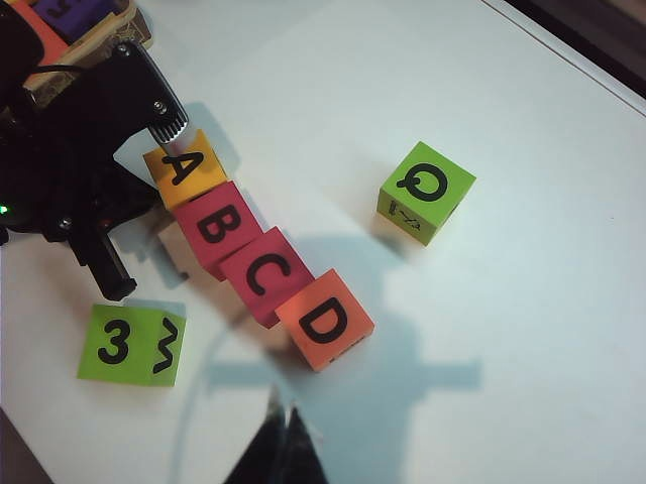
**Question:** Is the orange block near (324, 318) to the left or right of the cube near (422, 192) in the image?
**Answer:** Left.

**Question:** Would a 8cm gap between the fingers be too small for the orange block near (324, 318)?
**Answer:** No.

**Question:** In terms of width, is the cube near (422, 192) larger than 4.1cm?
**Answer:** Yes.

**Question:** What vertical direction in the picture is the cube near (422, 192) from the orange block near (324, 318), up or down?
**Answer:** Up.

